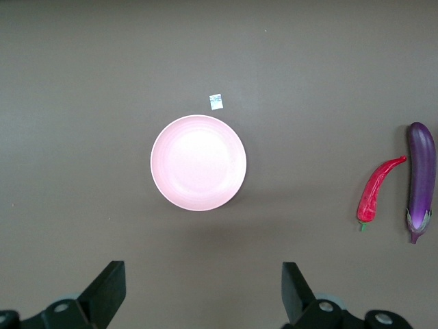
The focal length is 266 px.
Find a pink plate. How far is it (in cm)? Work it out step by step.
Pixel: (199, 163)
Edges: (150, 163), (247, 163)
Apparent size = 247 - 150 = 97 px
True size ≈ 19.8 cm
Depth = focal length × true size / apparent size = 266 × 19.8 / 97 = 54.3 cm
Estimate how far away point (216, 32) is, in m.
0.539
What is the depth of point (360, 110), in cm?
54.2
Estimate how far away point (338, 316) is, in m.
0.099
